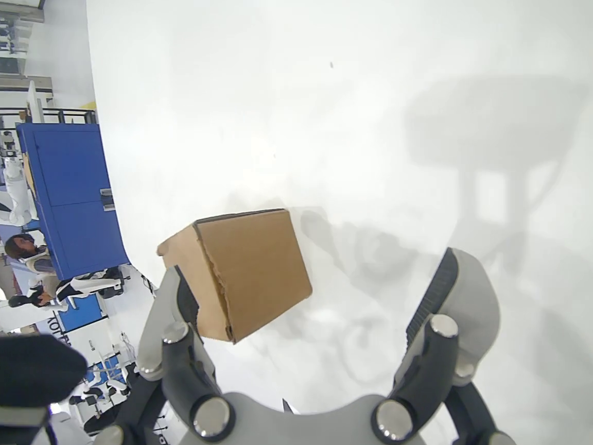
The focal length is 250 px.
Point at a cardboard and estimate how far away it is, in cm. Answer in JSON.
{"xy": [243, 269], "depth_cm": 16.9}
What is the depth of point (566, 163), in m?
0.097
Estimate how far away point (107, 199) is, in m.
1.050
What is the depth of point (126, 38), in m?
0.337
